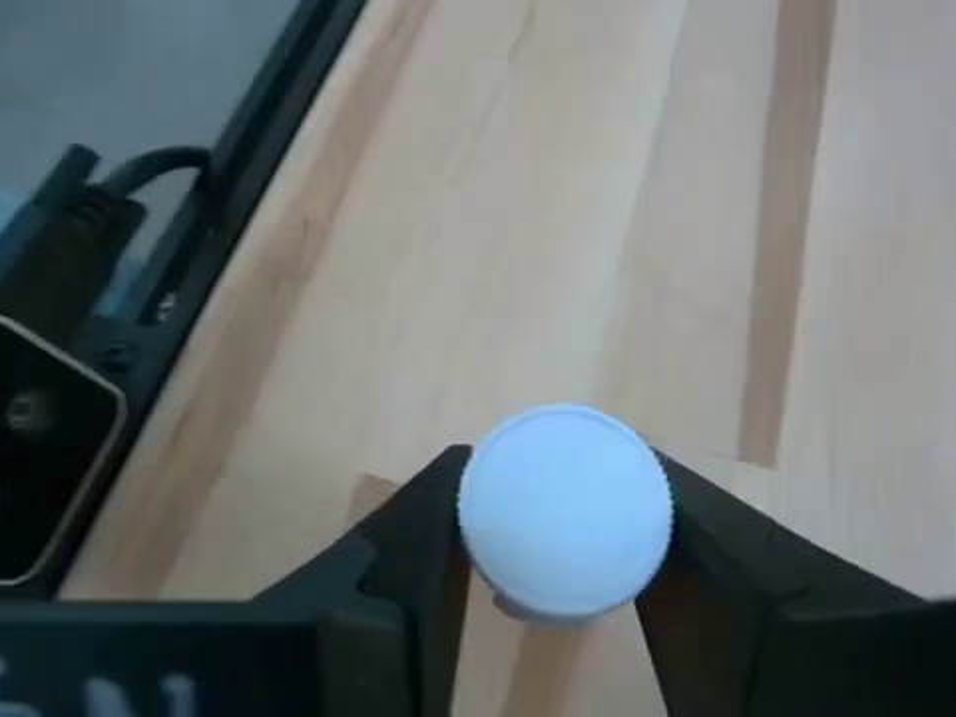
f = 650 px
teleop here, will the white cap at (564,508) fit between the pads at 0.06 meters open? Reply YES or NO.
YES
